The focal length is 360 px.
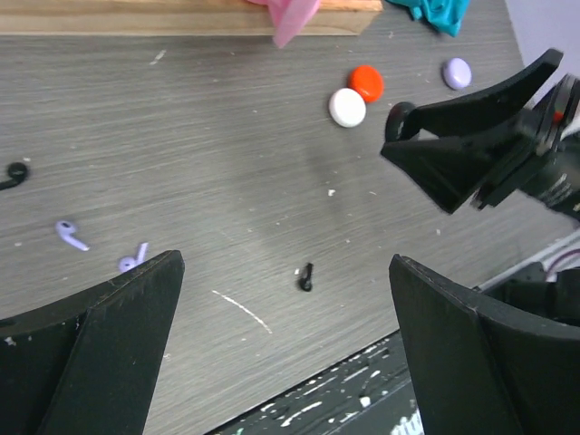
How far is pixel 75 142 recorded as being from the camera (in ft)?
1.048

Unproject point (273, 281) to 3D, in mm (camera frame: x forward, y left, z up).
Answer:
(386, 19, -68)

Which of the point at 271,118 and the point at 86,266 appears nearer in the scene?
the point at 86,266

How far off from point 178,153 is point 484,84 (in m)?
0.537

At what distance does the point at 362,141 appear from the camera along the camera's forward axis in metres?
0.468

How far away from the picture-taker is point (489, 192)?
10.55 inches

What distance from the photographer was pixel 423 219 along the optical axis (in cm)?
49.8

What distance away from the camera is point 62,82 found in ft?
1.053

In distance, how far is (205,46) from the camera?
15.28 inches

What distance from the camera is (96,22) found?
32.2cm

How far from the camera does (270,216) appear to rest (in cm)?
39.5

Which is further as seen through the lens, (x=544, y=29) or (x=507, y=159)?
(x=544, y=29)

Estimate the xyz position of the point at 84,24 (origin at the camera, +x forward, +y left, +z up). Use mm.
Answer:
(321, 188, 177)

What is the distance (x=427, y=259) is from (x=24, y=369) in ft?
1.610

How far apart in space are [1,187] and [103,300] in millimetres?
278

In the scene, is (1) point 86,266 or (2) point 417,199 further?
(2) point 417,199

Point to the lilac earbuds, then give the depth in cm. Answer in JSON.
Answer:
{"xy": [71, 234], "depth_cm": 30.7}

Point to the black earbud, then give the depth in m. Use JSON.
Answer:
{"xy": [305, 277], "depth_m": 0.403}

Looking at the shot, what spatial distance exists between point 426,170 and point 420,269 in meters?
0.192
